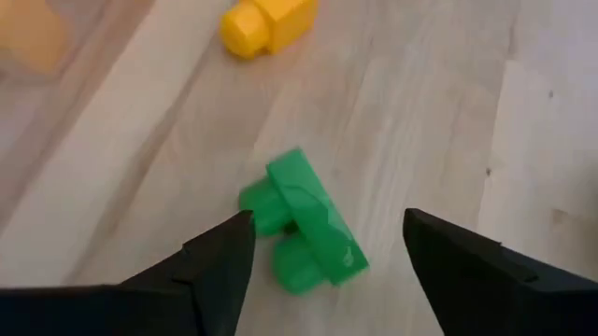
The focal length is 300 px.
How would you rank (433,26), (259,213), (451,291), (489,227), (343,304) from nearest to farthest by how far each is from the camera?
(451,291) → (259,213) → (343,304) → (489,227) → (433,26)

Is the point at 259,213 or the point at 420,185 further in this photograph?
the point at 420,185

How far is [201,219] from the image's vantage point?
159mm

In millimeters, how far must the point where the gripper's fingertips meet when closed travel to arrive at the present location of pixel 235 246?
40

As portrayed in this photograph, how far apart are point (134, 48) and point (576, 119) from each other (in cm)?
30.1

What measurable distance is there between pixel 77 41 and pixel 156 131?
7.2 centimetres

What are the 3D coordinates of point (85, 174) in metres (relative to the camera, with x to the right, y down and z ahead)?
(-0.111, 0.002, 0.156)

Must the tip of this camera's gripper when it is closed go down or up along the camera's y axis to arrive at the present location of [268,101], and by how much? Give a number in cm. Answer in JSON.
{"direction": "up", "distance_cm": 5.9}

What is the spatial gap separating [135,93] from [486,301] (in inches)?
7.24

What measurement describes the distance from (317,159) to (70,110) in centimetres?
13.8

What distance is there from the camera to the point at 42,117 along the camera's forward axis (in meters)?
0.160

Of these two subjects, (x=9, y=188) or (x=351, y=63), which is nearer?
(x=9, y=188)

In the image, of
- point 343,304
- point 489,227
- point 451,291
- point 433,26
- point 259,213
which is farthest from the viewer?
point 433,26

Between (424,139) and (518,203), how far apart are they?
0.072m

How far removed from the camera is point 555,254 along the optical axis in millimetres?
186

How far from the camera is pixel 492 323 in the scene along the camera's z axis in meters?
0.062

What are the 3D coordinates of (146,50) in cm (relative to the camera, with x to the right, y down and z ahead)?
(-9.1, -7.0, 17.8)

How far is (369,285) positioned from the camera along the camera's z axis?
0.164 metres

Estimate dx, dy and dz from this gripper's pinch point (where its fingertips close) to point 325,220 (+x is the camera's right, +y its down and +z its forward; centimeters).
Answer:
(0.1, 0.4, 2.5)

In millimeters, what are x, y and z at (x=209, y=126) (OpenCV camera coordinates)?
(-51, -24, 172)

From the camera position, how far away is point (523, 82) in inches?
8.52

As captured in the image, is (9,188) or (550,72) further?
(550,72)

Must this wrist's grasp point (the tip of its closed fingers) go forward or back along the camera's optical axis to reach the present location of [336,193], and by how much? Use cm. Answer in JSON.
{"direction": "forward", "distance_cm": 6.4}

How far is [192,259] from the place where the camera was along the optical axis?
2.65 inches

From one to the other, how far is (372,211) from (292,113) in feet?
0.243

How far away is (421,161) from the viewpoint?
18.7cm

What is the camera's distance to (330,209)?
135 millimetres
